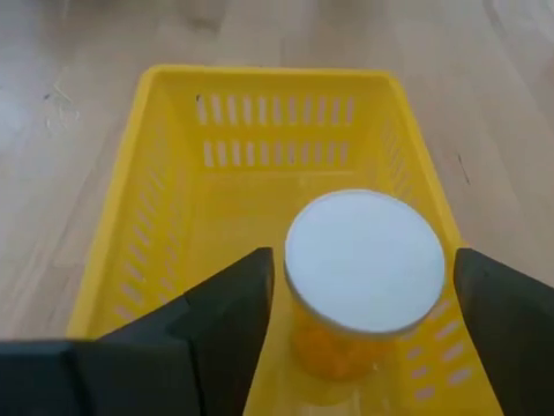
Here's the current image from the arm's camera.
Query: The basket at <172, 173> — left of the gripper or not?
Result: Yes
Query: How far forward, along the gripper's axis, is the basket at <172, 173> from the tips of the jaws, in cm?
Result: 6.0 cm
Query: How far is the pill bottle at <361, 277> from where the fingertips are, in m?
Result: 0.011 m
